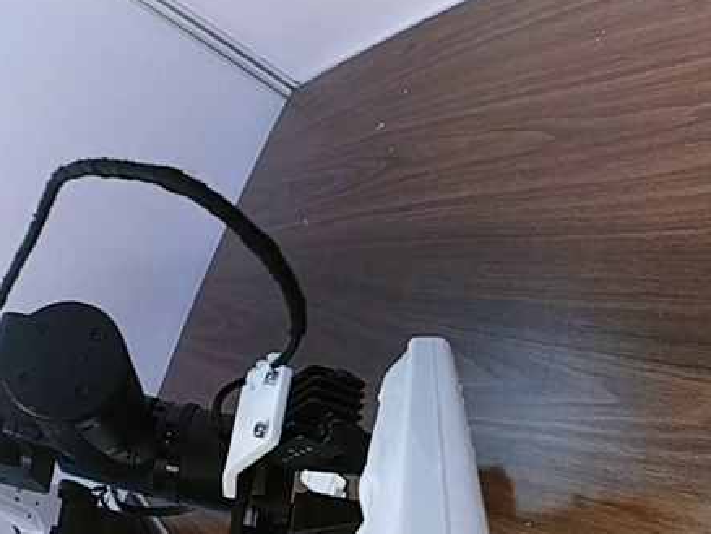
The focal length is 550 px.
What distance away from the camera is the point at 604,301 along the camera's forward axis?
29.2cm

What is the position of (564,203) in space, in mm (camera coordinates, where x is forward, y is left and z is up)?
(348, -139, 43)

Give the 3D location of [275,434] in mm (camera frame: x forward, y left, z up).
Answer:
(213, 33, -67)

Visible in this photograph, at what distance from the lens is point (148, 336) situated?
84.5cm

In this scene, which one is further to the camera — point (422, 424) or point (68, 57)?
point (68, 57)

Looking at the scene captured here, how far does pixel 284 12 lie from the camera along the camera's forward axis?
0.80 metres

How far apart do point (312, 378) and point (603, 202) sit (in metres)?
0.22

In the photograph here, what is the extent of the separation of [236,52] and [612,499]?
3.022 ft

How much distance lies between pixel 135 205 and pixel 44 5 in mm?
383

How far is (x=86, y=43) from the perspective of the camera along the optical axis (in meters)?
0.79

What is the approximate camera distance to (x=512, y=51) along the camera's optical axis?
47.3 centimetres

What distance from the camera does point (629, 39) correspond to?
1.180 ft

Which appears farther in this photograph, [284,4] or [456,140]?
[284,4]

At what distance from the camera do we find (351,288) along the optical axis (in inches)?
19.92

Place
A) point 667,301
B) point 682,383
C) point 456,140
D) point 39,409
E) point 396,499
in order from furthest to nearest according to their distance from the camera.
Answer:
point 456,140 > point 667,301 > point 682,383 > point 39,409 > point 396,499

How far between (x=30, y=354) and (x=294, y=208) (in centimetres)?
49.5

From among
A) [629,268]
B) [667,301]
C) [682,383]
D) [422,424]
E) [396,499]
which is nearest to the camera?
[396,499]

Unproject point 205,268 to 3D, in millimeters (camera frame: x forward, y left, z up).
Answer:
(907, 253, -3)

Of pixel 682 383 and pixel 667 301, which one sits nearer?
pixel 682 383

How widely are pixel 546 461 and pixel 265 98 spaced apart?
0.86 metres

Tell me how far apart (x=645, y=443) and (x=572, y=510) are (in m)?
0.05

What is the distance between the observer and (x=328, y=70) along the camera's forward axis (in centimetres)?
84.9

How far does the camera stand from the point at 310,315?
53.9cm
